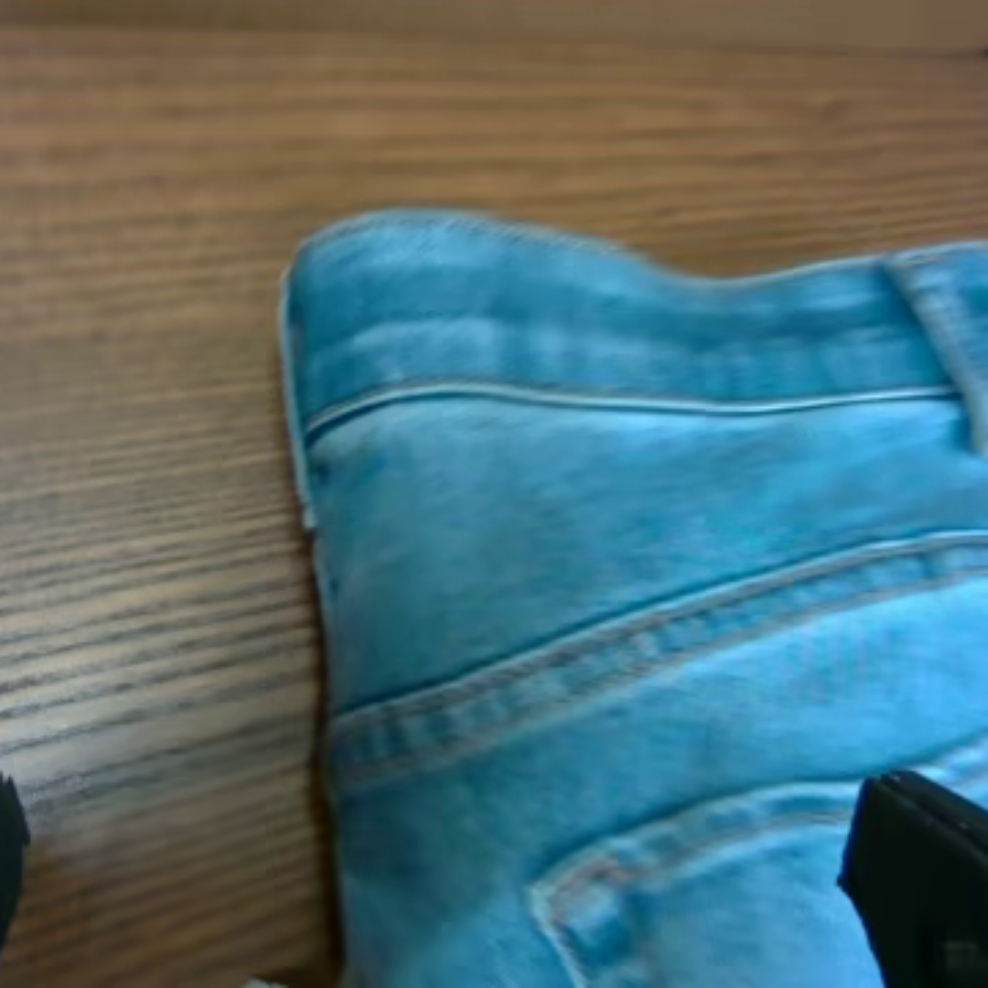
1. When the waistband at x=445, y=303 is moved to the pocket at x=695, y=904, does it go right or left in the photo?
right
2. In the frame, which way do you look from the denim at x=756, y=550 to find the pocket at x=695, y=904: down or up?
down
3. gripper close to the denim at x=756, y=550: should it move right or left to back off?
left
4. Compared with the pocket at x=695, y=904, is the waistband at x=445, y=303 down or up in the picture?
up
